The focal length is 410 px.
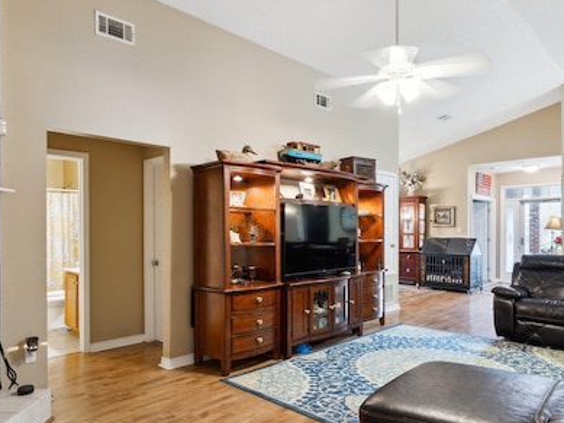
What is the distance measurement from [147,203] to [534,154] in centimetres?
793

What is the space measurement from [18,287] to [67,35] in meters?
1.93

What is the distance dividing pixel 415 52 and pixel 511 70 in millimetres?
4140

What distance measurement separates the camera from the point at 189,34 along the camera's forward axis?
155 inches

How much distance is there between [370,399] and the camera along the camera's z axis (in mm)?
2054

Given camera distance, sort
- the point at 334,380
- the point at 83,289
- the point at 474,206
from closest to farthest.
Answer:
1. the point at 334,380
2. the point at 83,289
3. the point at 474,206

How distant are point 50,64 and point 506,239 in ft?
34.3

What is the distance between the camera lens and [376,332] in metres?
5.11

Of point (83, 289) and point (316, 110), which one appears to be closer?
point (83, 289)

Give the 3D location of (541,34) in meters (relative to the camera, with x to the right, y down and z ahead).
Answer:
(3.21, -2.21, 5.28)

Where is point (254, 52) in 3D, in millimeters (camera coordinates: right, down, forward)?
(-314, -1750, 4547)

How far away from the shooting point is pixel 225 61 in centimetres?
425

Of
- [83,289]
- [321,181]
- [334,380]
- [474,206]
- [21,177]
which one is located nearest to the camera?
[21,177]

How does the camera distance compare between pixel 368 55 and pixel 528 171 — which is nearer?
pixel 368 55

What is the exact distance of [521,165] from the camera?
30.8ft

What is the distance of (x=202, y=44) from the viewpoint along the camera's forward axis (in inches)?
159

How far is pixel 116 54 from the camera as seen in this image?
11.2ft

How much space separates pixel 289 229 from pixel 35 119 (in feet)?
7.90

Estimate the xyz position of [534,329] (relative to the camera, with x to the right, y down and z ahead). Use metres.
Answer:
(2.71, 1.27, 4.56)

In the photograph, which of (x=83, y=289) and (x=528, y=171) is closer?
(x=83, y=289)

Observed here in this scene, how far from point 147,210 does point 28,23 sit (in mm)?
2204

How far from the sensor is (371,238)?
5550 millimetres

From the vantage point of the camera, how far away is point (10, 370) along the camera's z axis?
2.73m
